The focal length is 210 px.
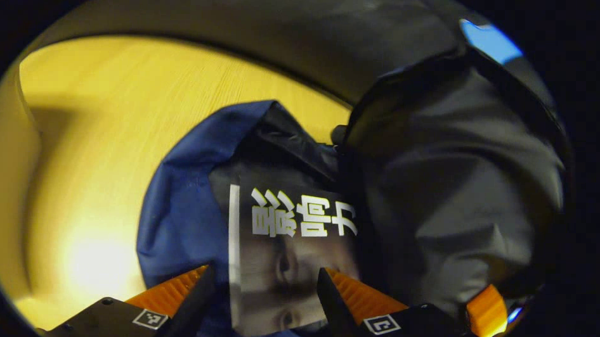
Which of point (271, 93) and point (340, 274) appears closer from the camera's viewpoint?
point (340, 274)

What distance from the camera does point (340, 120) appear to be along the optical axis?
37.4 cm

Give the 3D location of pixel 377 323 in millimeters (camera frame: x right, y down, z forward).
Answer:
(37, 73, 58)

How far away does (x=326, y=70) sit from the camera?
0.306 metres

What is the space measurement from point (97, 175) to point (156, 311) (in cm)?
17.5

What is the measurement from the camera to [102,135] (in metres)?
0.144

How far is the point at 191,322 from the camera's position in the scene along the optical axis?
2.55 inches

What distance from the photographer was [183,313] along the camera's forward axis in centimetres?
6.3

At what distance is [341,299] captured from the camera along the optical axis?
0.297 ft

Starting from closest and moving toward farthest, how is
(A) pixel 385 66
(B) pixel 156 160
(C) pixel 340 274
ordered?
(C) pixel 340 274 → (B) pixel 156 160 → (A) pixel 385 66

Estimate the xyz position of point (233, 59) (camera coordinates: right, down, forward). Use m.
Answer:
(-0.100, -0.208, 0.278)

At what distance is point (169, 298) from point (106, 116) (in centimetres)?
23.7

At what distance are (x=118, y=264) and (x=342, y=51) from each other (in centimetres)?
40.9

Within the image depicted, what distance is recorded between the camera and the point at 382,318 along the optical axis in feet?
0.203

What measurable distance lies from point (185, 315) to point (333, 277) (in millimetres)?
100

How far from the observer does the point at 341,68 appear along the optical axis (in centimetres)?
29.5

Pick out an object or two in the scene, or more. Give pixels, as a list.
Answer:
- schoolbag (176, 213)
- yellow wooden table (118, 125)
- book (286, 257)

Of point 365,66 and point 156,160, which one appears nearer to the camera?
point 156,160
